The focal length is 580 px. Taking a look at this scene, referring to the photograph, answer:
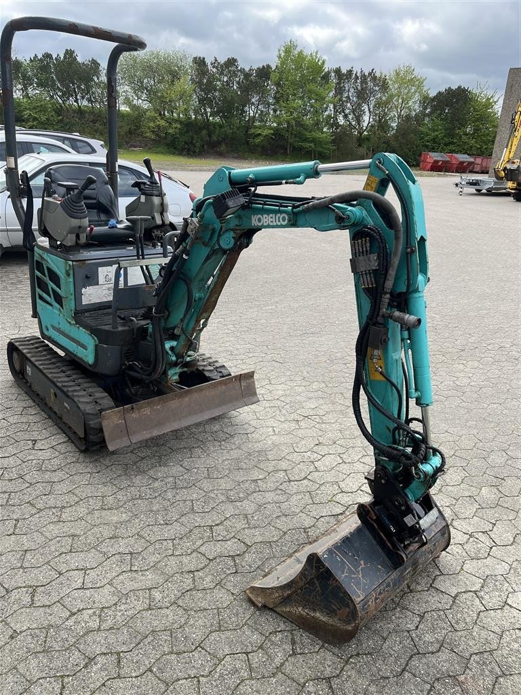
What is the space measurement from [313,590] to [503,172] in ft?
82.0

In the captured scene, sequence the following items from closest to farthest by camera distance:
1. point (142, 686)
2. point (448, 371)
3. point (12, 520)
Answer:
point (142, 686) < point (12, 520) < point (448, 371)

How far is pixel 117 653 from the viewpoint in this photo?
2.87m

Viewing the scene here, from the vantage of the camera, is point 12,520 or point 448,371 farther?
point 448,371

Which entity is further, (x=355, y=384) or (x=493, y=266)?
(x=493, y=266)

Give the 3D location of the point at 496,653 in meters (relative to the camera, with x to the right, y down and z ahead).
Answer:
(1.22, 1.58, 2.97)

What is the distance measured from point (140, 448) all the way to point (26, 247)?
2.12m

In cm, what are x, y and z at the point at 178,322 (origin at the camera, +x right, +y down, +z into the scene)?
(-63, -20, 446)

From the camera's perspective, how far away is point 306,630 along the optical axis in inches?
120

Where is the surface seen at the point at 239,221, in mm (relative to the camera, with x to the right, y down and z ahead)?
(-135, -823, 3770)

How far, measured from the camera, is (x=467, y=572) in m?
3.52

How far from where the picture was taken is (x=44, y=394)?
5.04 metres

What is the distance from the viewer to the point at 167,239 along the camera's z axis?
478cm

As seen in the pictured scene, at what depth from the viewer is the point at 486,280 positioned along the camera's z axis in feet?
35.7

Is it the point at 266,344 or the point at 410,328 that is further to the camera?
the point at 266,344

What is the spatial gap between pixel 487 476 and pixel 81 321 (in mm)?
3490

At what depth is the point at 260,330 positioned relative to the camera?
7684mm

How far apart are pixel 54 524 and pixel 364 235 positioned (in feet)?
8.83

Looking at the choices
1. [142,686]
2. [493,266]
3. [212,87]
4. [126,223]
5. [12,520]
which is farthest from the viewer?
[212,87]

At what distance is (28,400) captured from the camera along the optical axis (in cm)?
546

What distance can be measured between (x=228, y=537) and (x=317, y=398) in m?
2.30

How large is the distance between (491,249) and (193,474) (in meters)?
11.7

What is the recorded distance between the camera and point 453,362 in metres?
6.87
